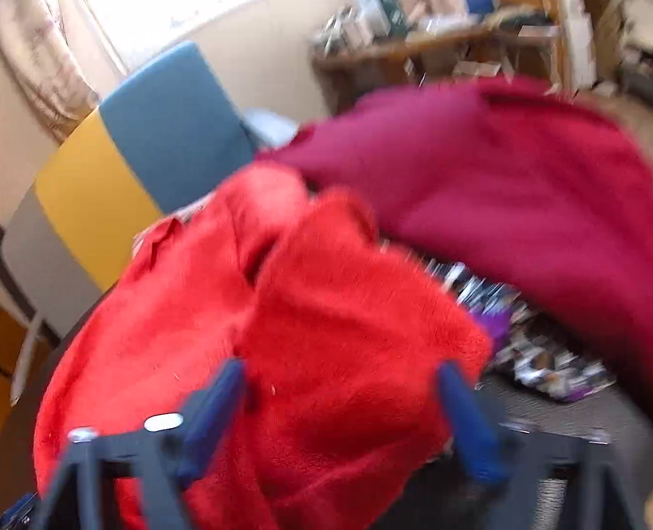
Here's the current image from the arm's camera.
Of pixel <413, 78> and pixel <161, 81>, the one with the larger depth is pixel <413, 78>.
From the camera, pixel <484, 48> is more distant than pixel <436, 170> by 27 inches.
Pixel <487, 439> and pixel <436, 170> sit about 8 inches from each other.
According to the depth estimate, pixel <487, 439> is 2 inches from the camera.
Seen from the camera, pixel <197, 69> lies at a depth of 29 inches.
